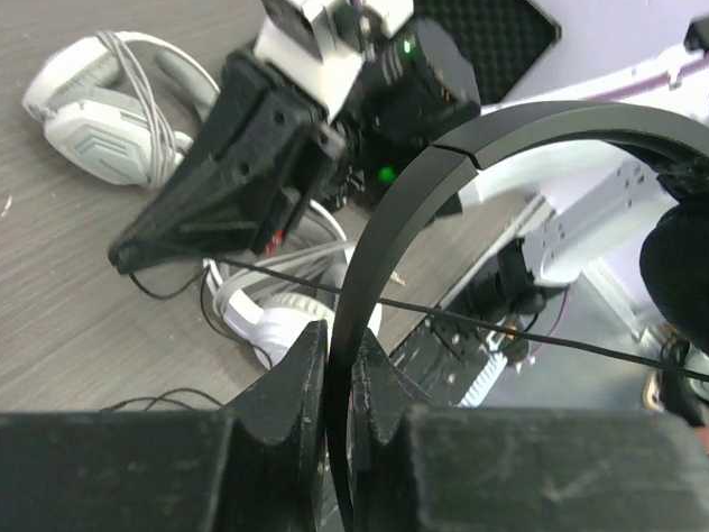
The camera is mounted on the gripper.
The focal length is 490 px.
Operator: For this image, determine the depth of pixel [248, 504].
A: 4 centimeters B: 2 centimeters
Robot: A
Operator: Give me the depth of pixel [476, 245].
A: 773 centimeters B: 166 centimeters C: 358 centimeters D: 77 centimeters
Robot: D
Operator: Of the two, pixel [267, 394] and pixel [181, 73], which is closest to the camera?
A: pixel [181, 73] B: pixel [267, 394]
Robot: B
Operator: Distance between pixel [267, 394] and pixel [42, 315] please
A: 45 centimeters B: 27 centimeters
Robot: A
Operator: Need the farther of pixel [42, 315] and pixel [434, 447] from the camera.
A: pixel [434, 447] B: pixel [42, 315]
Robot: B
